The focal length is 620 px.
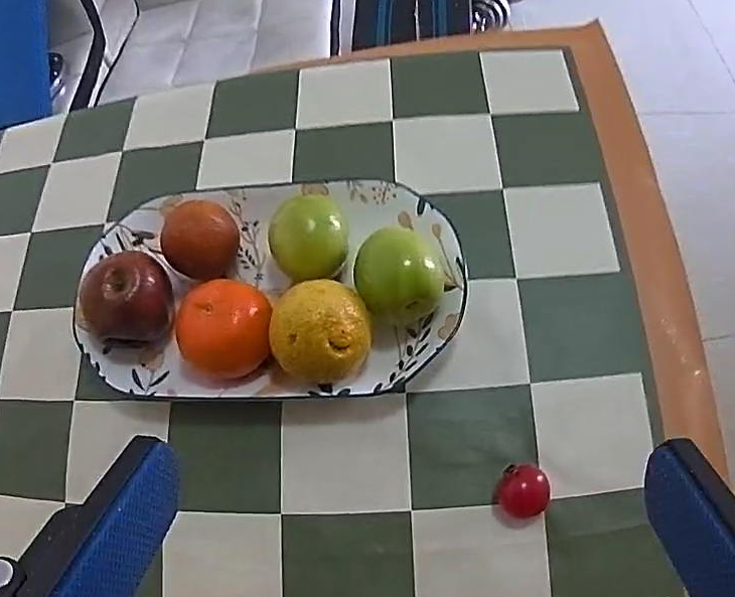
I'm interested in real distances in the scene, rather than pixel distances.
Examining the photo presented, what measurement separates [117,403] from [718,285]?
115.8 centimetres

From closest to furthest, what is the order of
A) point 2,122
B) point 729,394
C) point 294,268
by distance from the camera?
point 294,268
point 2,122
point 729,394

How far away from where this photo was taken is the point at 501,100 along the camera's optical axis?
478 mm

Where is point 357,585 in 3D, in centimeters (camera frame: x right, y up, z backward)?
(-0.8, -16.8, -33.7)

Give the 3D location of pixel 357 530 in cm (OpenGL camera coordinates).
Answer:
(-0.7, -13.7, -35.1)

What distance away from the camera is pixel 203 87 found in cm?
52.3

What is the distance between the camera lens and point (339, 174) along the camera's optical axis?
1.519 feet

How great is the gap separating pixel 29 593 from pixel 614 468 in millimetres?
345

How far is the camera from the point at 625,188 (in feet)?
1.403

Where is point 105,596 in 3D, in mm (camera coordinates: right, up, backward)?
(-41, -46, -82)

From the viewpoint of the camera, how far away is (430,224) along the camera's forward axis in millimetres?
407

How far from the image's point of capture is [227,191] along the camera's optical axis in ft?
1.424

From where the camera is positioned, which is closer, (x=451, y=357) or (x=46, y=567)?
(x=46, y=567)

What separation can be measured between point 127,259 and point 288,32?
0.727 m

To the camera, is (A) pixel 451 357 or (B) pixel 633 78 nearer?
(A) pixel 451 357

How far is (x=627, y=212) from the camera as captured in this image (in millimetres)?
420

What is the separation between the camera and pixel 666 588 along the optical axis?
309mm

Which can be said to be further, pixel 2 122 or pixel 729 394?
pixel 729 394

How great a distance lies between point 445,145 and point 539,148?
7.2cm

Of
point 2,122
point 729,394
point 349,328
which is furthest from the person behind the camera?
point 729,394

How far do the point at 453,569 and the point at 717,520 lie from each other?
28.3cm

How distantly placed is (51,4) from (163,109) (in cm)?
73.9

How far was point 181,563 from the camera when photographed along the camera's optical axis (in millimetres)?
352
